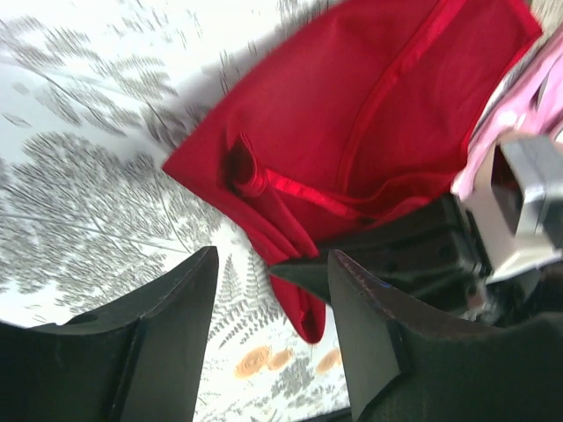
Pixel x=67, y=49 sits 4.9 inches from the camera.
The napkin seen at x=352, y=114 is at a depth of 8.9 inches.
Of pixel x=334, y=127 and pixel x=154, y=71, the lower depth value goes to pixel x=154, y=71.
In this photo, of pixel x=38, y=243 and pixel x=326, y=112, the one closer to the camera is pixel x=38, y=243.
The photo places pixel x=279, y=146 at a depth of 8.0 inches.
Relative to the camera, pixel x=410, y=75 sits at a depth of 9.4 inches.
